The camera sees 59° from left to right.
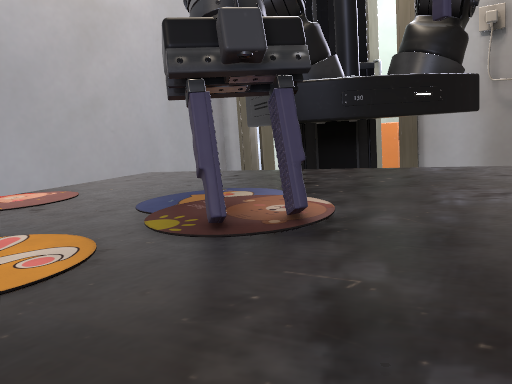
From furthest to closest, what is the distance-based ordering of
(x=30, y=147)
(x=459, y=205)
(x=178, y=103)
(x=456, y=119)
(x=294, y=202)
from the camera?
(x=178, y=103) → (x=456, y=119) → (x=30, y=147) → (x=459, y=205) → (x=294, y=202)

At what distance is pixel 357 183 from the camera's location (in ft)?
1.746

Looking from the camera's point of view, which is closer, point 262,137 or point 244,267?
point 244,267

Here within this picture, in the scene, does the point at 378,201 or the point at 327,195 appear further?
the point at 327,195

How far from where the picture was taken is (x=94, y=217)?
422 mm

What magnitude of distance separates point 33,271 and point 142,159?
1.593 m

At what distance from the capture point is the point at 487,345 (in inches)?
5.50

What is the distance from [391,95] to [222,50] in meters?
0.611

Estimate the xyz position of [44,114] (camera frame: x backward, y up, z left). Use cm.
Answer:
(-143.6, 24.7, 67.3)

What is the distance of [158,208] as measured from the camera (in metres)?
0.437

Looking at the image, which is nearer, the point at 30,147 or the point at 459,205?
the point at 459,205

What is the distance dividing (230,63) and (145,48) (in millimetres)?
1598

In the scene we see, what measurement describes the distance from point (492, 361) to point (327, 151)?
3.408 ft

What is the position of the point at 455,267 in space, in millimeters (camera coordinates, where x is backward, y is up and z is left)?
(-214, -36, -94)

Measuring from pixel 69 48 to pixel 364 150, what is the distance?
1035mm

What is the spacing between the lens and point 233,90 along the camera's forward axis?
370 millimetres

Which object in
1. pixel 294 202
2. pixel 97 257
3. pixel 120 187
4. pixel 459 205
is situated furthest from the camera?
pixel 120 187

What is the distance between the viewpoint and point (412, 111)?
0.878m

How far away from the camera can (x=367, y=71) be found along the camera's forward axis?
115.5 centimetres

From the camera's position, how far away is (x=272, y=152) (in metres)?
2.226

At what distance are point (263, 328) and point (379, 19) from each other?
3769 millimetres

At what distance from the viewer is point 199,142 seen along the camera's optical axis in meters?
0.330

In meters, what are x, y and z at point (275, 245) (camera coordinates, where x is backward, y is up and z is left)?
(-0.276, -0.033, -0.012)
